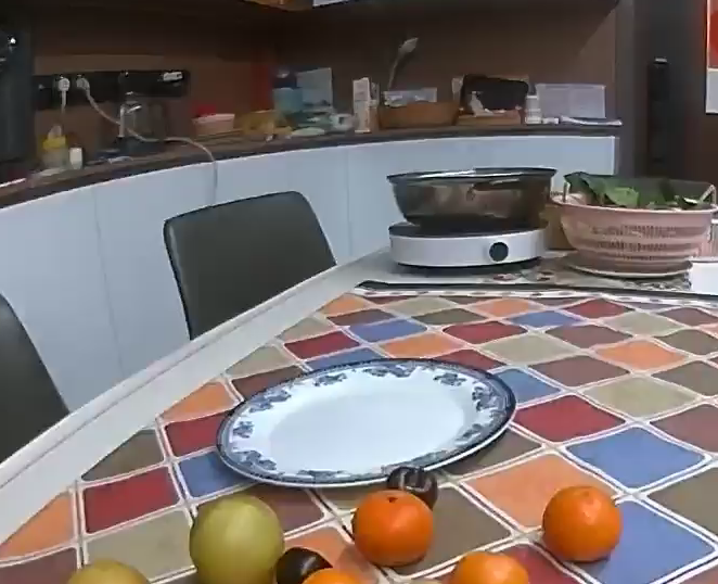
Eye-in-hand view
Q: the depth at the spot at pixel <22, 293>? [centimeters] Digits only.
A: 110.3
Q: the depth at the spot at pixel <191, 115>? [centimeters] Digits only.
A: 206.4
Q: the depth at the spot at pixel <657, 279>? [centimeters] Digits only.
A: 88.9
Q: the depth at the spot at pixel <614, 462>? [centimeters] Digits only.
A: 38.7
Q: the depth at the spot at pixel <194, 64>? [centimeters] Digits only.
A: 214.7
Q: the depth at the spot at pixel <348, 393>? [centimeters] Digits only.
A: 54.5
